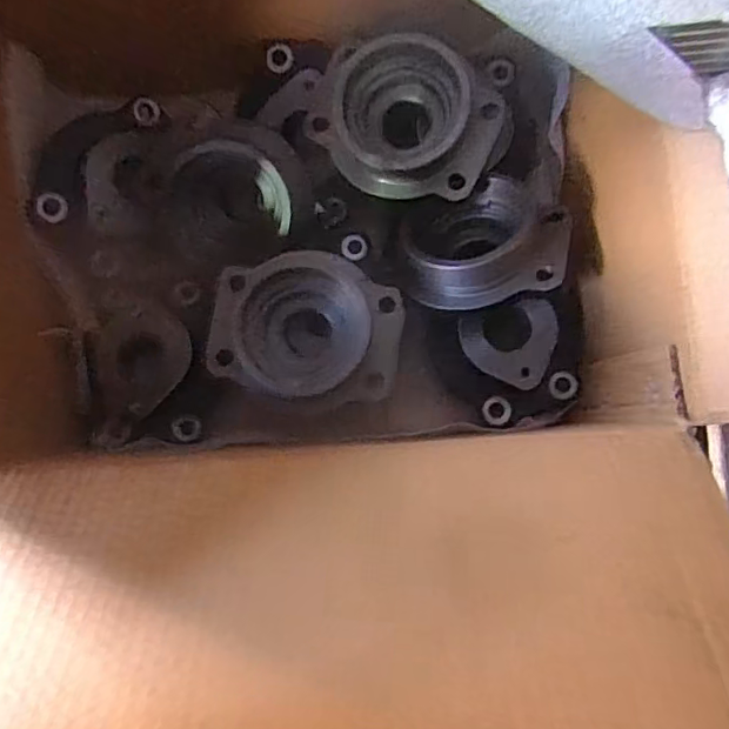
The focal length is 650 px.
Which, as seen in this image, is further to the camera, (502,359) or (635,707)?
(502,359)

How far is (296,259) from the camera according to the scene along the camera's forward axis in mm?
431

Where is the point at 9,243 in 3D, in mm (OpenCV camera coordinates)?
(-217, -74, 400)

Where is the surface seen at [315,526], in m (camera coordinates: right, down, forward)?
(-0.020, 0.065, 0.264)

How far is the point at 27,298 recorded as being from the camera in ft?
1.34

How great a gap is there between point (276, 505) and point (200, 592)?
46 millimetres

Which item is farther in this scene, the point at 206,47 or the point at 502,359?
the point at 206,47

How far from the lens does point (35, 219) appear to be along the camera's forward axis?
1.396ft

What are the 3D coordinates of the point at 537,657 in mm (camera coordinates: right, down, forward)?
(58, 99, 220)

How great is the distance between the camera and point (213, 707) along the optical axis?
0.21 meters

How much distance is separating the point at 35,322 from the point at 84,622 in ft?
0.78

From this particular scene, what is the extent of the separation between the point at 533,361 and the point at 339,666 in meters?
0.27

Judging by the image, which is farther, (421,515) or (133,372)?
(133,372)

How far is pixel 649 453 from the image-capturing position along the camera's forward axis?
285mm

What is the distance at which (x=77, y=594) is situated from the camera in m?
0.25

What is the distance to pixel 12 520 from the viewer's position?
27.7 cm

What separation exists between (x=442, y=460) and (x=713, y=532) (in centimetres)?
11.0

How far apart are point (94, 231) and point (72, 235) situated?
17 millimetres

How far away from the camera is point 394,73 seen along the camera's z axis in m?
0.43

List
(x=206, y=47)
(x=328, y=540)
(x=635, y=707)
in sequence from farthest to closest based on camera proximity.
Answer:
(x=206, y=47) → (x=328, y=540) → (x=635, y=707)

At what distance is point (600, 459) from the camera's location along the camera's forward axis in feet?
0.92

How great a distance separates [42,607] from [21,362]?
20.0cm

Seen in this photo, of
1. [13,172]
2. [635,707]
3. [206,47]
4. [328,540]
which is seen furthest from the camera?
[206,47]
